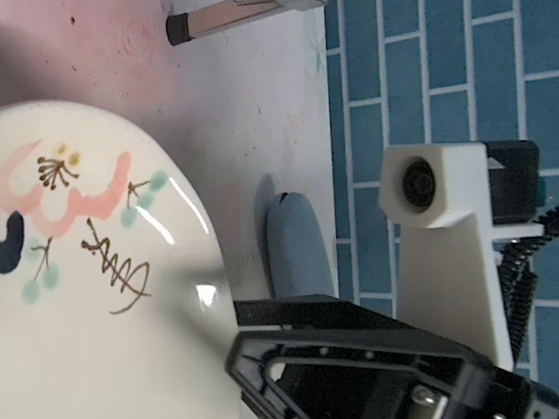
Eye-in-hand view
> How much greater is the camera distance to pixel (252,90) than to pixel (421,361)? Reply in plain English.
From the viewpoint, pixel (252,90) is farther than pixel (421,361) by approximately 0.247m.
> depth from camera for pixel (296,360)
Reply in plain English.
Pixel (296,360) is at a depth of 0.221m.
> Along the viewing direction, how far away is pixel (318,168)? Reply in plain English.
Relative to the camera, pixel (318,168) sits at a depth of 0.668m.
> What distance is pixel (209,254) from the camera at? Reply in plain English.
The camera is separated from pixel (209,254) by 0.231m.
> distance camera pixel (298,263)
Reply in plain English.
The range from the camera to pixel (298,263) is 0.486m.
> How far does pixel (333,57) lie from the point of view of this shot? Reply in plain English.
In this image, the depth of pixel (333,57) is roughly 0.783m.
